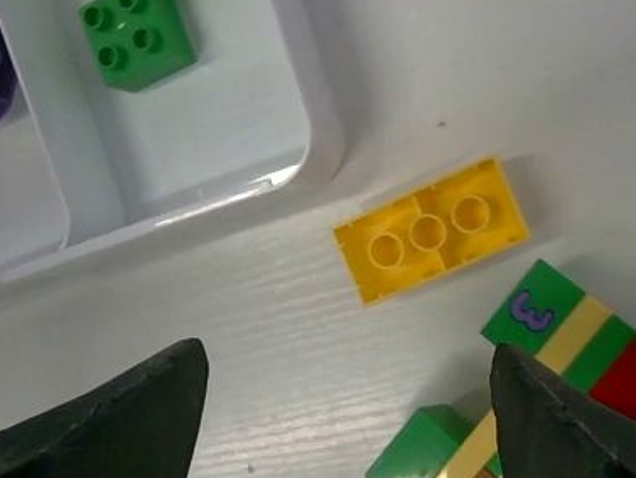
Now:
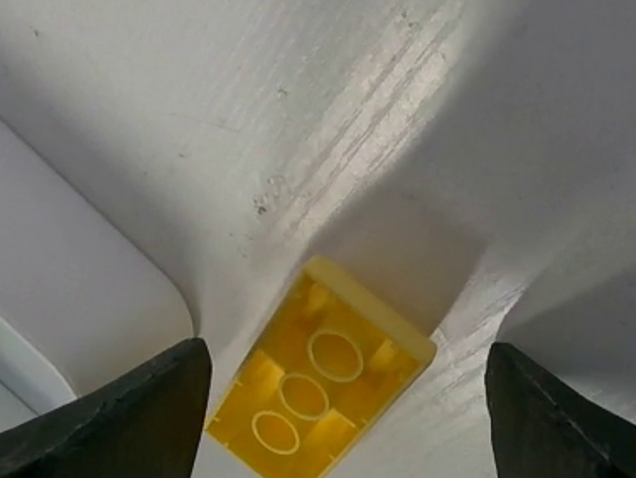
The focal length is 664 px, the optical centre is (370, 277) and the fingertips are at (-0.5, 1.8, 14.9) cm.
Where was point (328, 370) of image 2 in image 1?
[456, 221]
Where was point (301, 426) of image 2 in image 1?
[409, 250]
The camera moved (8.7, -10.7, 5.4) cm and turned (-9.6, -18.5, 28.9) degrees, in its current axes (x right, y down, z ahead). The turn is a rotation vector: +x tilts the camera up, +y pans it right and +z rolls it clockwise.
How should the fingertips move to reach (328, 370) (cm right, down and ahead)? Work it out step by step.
Match in image 1: (456, 221)
Lens distortion: small
Corrected for the turn = (456, 221) rotated by (9.6, 18.5, -28.9) degrees = (615, 2)
Disparity in y = 2 - 370 = -368 px
Pixels from centre = 2 - 277 = -275 px
Depth = (focal length · move down - pixels from centre · move ahead) / disparity = (664 · (-10.7) - (-275) · 5.4) / (-368) = (-7104.8 - (-1485)) / (-368) = -5619.8 / (-368) = 15.3 cm
Right of the camera = (x - centre x) · depth / focal length = (328 - 370) · 15.3 / 664 = -1.0 cm
Down from the camera = (y - centre y) · depth / focal length = (370 - 277) · 15.3 / 664 = 2.1 cm
Offset = (right, down, depth) - fingertips = (-1.0, 2.1, 15.3) - (-0.5, 1.8, 14.9) = (-0.5, 0.3, 0.4) cm
Would the fingertips close on that exact spot? yes
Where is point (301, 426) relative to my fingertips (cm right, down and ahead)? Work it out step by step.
Match in image 1: (409, 250)
Lens distortion: small
Corrected for the turn = (409, 250) rotated by (9.6, 18.5, -28.9) degrees = (581, 61)
Disparity in y = 61 - 426 = -365 px
Pixels from centre = 61 - 277 = -216 px
Depth = (focal length · move down - pixels from centre · move ahead) / disparity = (664 · (-10.7) - (-216) · 5.4) / (-365) = (-7104.8 - (-1166.4)) / (-365) = -5938.4 / (-365) = 16.3 cm
Right of the camera = (x - centre x) · depth / focal length = (301 - 370) · 16.3 / 664 = -1.7 cm
Down from the camera = (y - centre y) · depth / focal length = (426 - 277) · 16.3 / 664 = 3.7 cm
Offset = (right, down, depth) - fingertips = (-1.7, 3.7, 16.3) - (-0.5, 1.8, 14.9) = (-1.2, 1.9, 1.4) cm
Would the fingertips close on that exact spot? no
